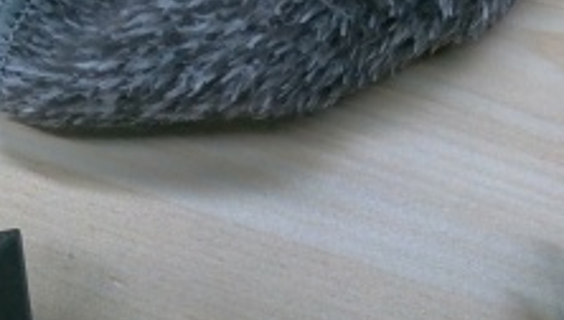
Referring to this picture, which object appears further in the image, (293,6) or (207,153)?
(207,153)

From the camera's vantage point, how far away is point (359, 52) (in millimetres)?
103

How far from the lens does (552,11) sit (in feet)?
0.46

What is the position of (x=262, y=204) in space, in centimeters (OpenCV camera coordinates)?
(-0.4, 0.9, 11.0)

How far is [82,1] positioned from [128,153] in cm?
3.1

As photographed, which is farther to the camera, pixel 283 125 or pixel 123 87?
pixel 283 125

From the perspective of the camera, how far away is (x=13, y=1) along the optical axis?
101mm

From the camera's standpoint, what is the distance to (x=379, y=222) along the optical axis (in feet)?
0.36

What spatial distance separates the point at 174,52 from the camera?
3.85 inches

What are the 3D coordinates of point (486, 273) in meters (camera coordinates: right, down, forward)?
(0.038, 0.021, 0.105)

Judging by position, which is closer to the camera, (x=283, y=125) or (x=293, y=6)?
(x=293, y=6)

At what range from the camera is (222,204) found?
110 millimetres

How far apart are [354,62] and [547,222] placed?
0.05 m

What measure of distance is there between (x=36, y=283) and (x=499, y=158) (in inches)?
3.77

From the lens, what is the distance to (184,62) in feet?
0.32

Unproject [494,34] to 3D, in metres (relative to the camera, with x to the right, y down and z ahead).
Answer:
(0.049, -0.029, 0.135)

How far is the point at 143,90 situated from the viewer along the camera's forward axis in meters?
0.10

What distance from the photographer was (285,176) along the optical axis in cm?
11.3

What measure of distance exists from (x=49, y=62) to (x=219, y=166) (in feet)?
0.12

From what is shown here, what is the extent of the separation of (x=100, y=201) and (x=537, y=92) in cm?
9.7
